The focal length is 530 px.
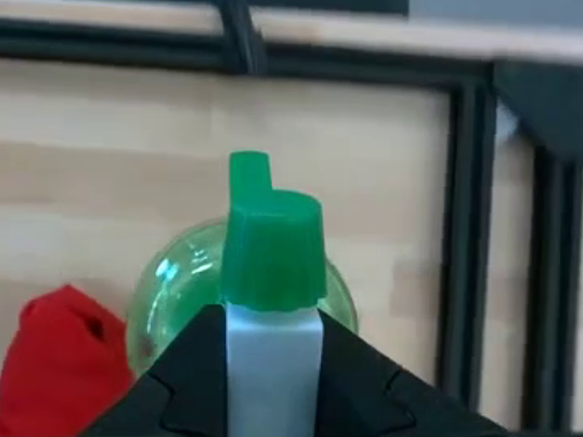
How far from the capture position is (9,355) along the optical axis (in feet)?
0.88

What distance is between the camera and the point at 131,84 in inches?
13.00

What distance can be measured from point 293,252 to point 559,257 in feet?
0.99

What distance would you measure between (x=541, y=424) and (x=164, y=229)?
0.827 ft

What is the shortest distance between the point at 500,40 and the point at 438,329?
0.18 metres

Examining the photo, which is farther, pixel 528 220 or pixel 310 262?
pixel 528 220

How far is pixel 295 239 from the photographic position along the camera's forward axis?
82 mm

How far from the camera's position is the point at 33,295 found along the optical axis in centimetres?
31.1

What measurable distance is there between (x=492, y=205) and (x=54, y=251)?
267 mm

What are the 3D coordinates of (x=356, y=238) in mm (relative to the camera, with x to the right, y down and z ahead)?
(39, 12, 340)

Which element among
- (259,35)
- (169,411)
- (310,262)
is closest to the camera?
(169,411)

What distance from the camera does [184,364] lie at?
0.246ft

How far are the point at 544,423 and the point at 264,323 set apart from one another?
1.011 feet

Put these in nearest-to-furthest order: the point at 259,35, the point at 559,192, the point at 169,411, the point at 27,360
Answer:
the point at 169,411 → the point at 27,360 → the point at 259,35 → the point at 559,192

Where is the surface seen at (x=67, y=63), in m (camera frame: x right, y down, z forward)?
(-0.142, -0.099, 0.326)

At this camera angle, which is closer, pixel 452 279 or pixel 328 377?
pixel 328 377

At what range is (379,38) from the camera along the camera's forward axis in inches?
13.49

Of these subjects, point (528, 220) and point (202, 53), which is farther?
point (528, 220)

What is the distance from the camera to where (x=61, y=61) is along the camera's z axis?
0.32 meters

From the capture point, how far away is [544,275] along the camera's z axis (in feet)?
1.11

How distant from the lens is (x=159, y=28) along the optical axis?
0.33 meters

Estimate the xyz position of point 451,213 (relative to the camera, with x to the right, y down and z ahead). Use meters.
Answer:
(0.096, -0.003, 0.342)

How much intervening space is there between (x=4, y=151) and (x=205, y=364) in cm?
30.1
